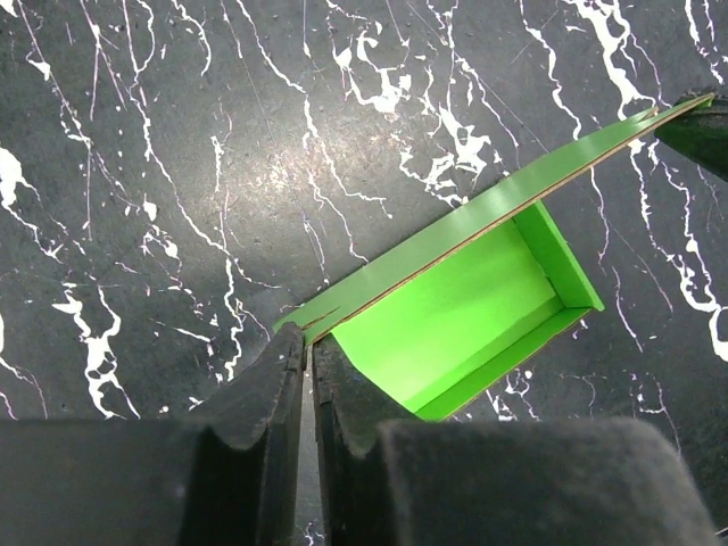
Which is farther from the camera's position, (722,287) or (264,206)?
(722,287)

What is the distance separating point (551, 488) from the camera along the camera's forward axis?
0.032m

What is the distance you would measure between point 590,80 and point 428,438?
0.985 ft

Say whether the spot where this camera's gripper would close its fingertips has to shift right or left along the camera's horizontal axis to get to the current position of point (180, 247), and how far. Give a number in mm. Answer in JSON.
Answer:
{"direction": "left", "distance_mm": 75}

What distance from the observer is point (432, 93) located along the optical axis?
26.4 centimetres

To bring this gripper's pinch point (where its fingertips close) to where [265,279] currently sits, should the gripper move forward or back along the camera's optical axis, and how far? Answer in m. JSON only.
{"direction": "forward", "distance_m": 0.102}

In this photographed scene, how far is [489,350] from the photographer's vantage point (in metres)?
0.280

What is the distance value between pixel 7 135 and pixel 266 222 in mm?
130

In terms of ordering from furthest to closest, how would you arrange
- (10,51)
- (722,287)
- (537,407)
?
(722,287)
(537,407)
(10,51)

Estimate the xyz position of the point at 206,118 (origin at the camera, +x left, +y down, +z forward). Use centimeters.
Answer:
(7.9, -7.7, 23.8)

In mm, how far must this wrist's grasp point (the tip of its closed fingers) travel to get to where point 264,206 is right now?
118

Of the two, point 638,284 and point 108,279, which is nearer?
point 108,279

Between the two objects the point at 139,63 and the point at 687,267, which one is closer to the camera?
the point at 139,63

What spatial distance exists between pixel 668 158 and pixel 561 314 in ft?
0.356

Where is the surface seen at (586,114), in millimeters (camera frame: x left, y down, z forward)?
(-122, -87, 284)

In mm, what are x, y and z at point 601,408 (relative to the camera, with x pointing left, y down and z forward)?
(-137, 79, 299)

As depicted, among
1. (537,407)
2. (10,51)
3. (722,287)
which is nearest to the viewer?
(10,51)

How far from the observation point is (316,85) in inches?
9.83

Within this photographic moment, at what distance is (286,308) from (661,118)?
17.4 centimetres

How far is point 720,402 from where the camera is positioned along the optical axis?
31.6 cm

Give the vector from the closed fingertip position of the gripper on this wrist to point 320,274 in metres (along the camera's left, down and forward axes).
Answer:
(0.006, -0.018, 0.108)

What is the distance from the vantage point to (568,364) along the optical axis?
29.2 cm

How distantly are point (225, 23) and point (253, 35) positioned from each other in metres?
0.014

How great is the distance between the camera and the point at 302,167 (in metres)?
0.251

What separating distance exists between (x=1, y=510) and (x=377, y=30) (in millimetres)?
268

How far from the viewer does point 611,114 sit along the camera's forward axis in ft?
0.943

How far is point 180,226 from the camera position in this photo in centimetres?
23.9
